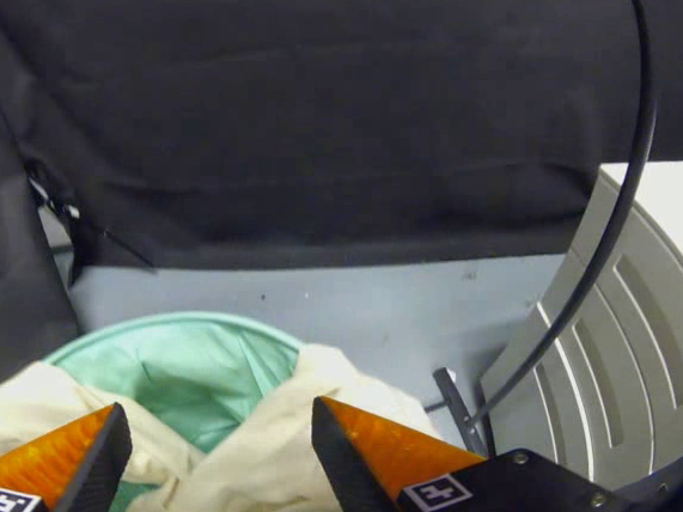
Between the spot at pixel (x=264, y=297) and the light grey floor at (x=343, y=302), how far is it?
24.0 cm
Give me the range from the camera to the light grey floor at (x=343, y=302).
112.7 cm
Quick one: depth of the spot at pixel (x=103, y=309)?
104.6 cm
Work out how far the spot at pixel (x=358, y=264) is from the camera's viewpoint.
121.2 cm
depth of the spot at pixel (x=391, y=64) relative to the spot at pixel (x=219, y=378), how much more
34.7 cm
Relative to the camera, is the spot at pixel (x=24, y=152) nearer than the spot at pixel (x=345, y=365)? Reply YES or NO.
NO
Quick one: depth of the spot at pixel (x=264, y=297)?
113.6 cm
